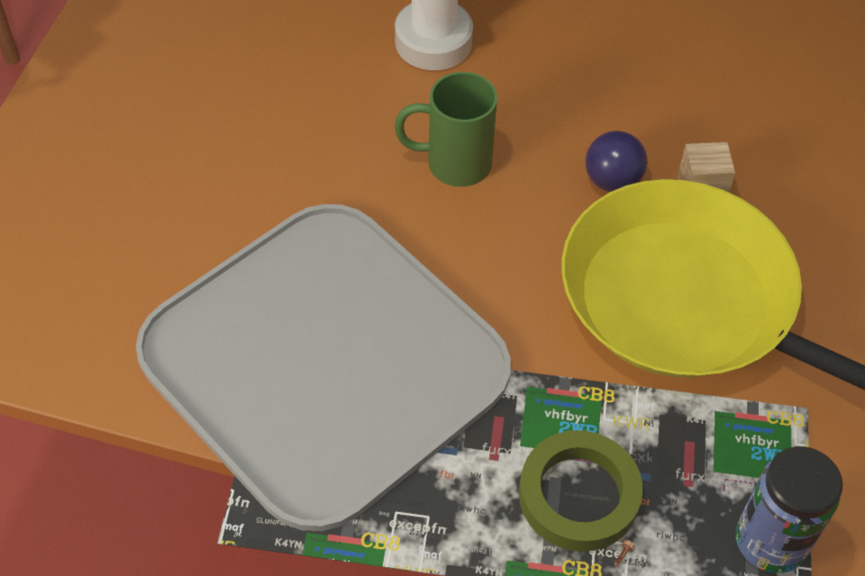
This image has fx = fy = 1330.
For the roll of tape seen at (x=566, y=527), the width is 0.11 m.
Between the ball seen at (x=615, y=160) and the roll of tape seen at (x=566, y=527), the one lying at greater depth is the ball.
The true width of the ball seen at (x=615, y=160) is 0.07 m.
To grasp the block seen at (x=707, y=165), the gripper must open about 0.06 m.
